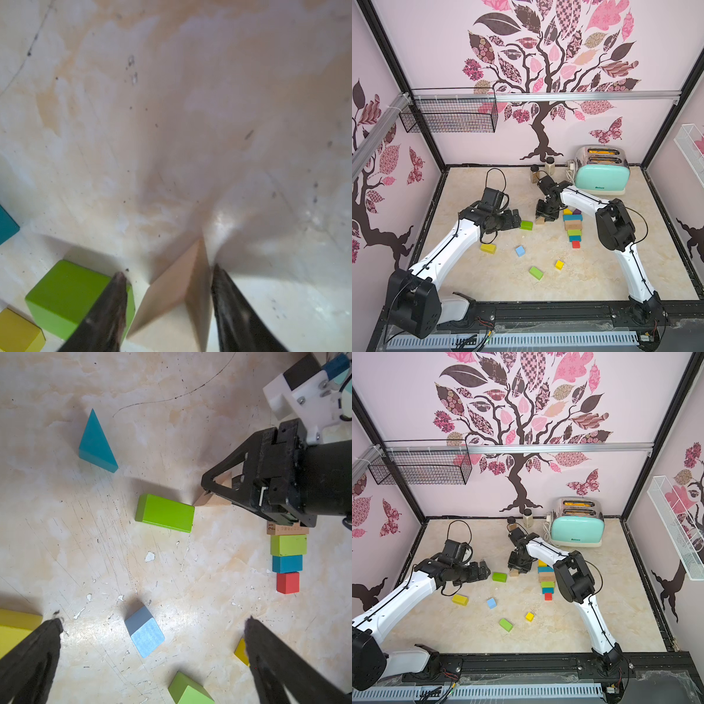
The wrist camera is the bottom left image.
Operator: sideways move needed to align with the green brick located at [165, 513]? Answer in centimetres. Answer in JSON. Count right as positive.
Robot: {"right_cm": 1.8}
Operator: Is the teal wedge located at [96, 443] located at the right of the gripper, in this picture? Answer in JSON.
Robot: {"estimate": false}
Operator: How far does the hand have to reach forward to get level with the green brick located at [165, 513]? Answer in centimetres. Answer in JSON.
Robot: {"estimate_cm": 13.1}
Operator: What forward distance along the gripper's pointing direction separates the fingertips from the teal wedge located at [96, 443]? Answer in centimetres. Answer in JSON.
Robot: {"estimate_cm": 13.7}
